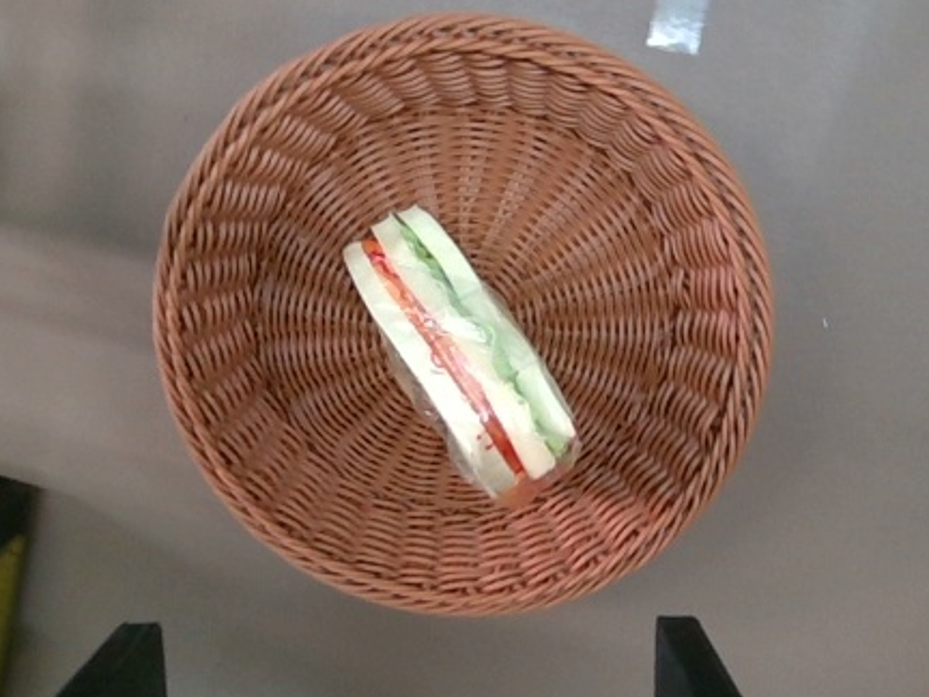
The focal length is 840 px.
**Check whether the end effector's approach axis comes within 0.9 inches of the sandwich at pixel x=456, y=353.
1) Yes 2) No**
1)

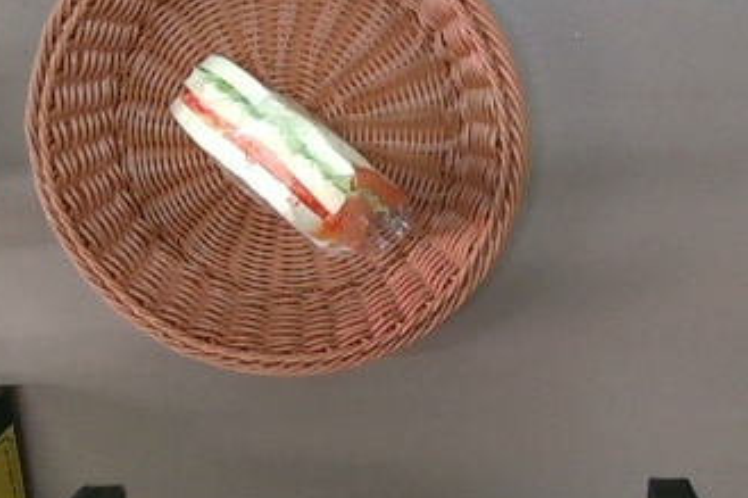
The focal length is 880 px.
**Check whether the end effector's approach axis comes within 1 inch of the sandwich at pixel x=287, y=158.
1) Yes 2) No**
2)

